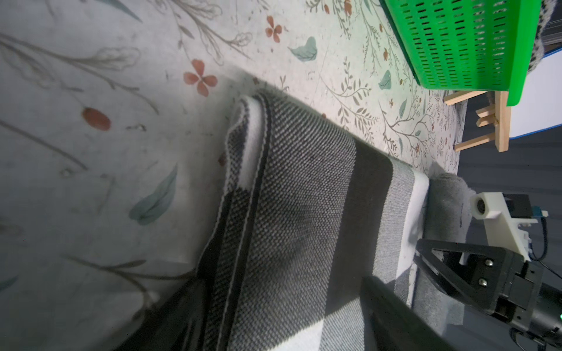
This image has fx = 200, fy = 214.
Identify whichever of the spot at (461,122) and the spot at (140,172) lies farther from the camera.
Answer: the spot at (461,122)
Estimate depth: the spot at (286,233). Roughly is fine.
Answer: 10 cm
How far into the scene is the spot at (195,102), counting from the camera? Roughly is fine.
Answer: 9 cm
